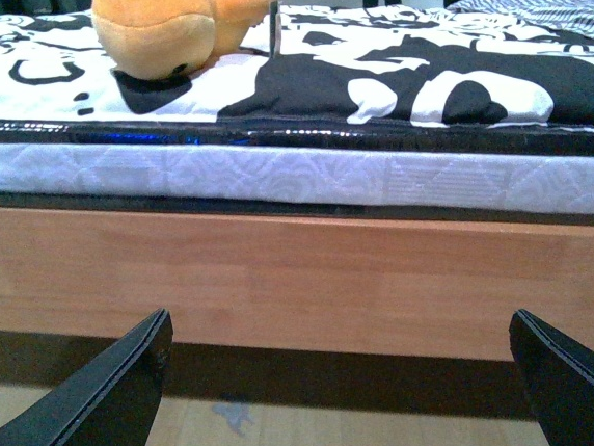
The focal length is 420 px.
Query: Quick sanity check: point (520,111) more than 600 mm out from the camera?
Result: No
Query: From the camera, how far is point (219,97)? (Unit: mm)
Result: 358 mm
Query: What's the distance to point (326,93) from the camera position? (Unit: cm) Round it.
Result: 36 cm
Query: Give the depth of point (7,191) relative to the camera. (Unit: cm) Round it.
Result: 39 cm
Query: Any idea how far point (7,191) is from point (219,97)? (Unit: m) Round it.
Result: 0.22 m
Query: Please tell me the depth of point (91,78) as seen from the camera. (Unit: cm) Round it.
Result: 39 cm
